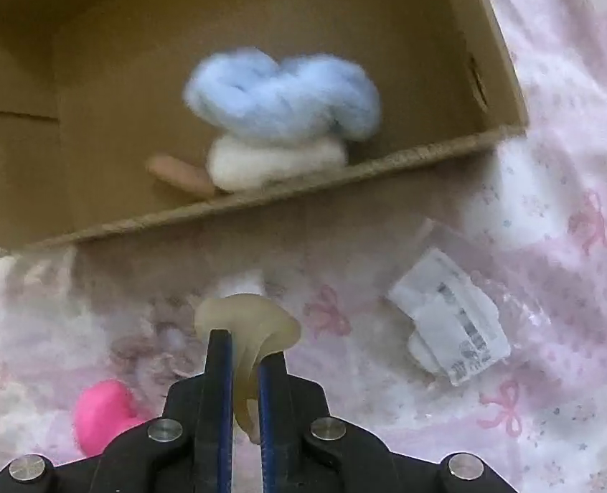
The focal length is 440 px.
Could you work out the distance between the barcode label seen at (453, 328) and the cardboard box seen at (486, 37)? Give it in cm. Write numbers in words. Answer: Eleven centimetres.
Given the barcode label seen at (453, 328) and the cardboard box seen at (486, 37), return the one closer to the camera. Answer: The cardboard box.
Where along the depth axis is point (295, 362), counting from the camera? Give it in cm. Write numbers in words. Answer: Twenty centimetres.
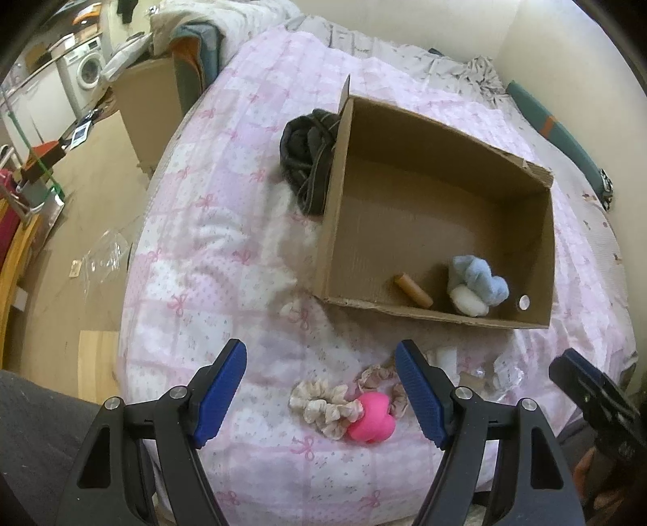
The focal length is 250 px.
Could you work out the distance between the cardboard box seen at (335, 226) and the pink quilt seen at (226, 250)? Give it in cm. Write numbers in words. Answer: Fourteen centimetres.
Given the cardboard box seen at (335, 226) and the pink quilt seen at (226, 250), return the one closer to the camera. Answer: The cardboard box.
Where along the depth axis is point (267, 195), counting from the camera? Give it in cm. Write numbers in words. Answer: Thirty centimetres.
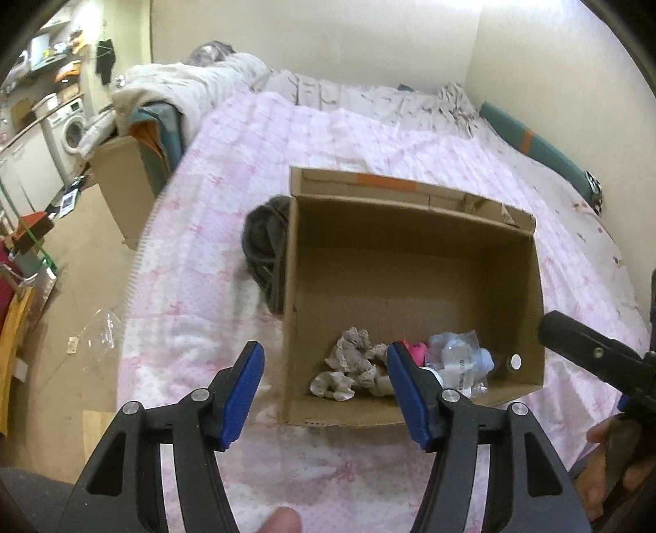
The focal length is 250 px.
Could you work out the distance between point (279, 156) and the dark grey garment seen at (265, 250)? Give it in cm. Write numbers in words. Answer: Thirty-three centimetres.
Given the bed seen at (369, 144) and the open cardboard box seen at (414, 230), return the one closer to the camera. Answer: The open cardboard box.
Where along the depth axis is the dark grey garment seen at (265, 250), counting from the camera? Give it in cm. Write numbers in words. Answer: Thirty-two centimetres.
